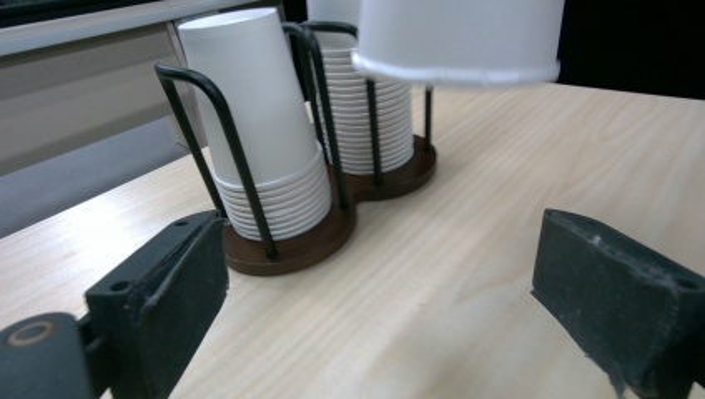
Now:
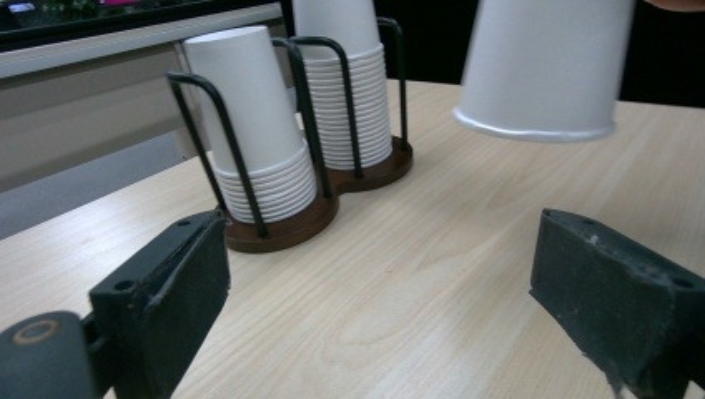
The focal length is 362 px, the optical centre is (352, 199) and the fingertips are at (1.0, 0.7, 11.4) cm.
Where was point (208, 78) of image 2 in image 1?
[206, 74]
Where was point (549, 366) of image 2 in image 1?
out of view
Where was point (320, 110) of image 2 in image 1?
[337, 108]
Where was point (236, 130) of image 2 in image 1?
[241, 135]
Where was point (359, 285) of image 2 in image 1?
[389, 321]
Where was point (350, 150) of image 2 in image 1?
[369, 153]
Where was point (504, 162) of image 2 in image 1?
[541, 166]
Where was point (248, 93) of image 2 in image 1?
[255, 92]
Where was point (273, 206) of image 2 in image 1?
[283, 222]
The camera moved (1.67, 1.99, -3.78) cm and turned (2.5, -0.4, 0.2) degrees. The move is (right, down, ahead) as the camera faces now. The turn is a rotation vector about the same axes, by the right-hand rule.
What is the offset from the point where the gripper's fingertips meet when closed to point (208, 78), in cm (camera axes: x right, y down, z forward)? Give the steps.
In image 1: (206, 74)
Lens distortion: small
Without the rotation = (206, 74) rotated by (-2.5, 0.4, -0.2) degrees = (211, 92)
Parallax in y = 92 - 78 = 14 px
Pixels from centre = 92 - 199 = -107 px
Depth = (focal length · move down - pixels from centre · move ahead) / parallax = (362 · 1.99 - (-107) · (-3.78)) / 14 = (720.38 - 404.46) / 14 = 315.92 / 14 = 22.6 cm
Right of the camera = (x - centre x) · depth / focal length = (208 - 352) · 22.6 / 362 = -9.0 cm
Down from the camera = (y - centre y) · depth / focal length = (78 - 199) · 22.6 / 362 = -7.6 cm
Offset = (right, down, depth) - fingertips = (-9.0, -7.6, 22.6) - (1.0, 0.7, 11.4) = (-10.0, -8.3, 11.2) cm
Between the fingers? no
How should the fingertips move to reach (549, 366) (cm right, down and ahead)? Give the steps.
In image 1: out of view, so can't triangulate
Depth by eye ≈ 16.6 cm
Right of the camera = (x - centre x) · depth / focal length = (549 - 352) · 16.6 / 362 = 9.0 cm
Down from the camera = (y - centre y) · depth / focal length = (366 - 199) · 16.6 / 362 = 7.7 cm
Offset = (right, down, depth) - fingertips = (9.0, 7.7, 16.6) - (1.0, 0.7, 11.4) = (8.0, 7.0, 5.2) cm
Between the fingers? no
